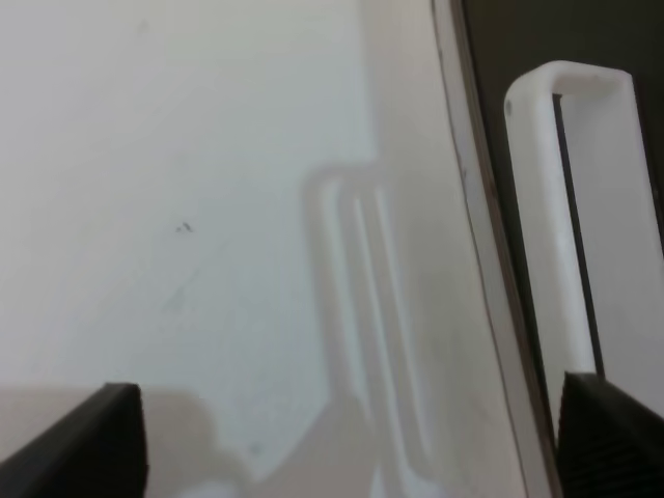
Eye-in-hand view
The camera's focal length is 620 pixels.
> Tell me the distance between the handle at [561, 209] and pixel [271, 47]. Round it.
0.10 metres
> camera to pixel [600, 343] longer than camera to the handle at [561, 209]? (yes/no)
yes
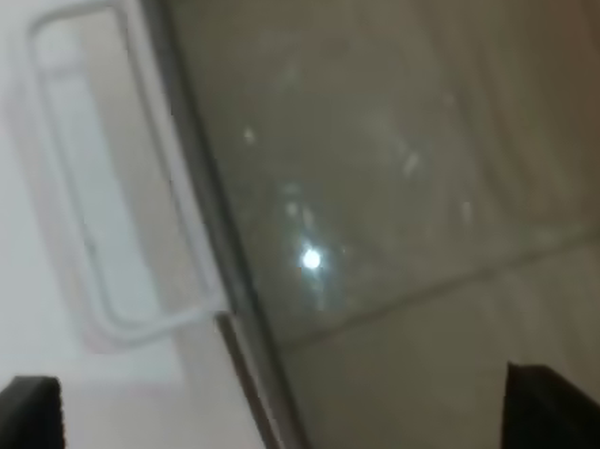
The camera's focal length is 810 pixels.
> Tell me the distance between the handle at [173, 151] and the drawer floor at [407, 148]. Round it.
0.08 metres
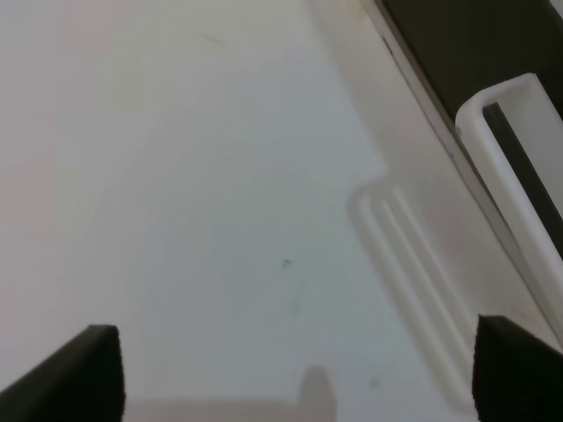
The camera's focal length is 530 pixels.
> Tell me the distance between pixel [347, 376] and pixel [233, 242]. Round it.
0.07 metres
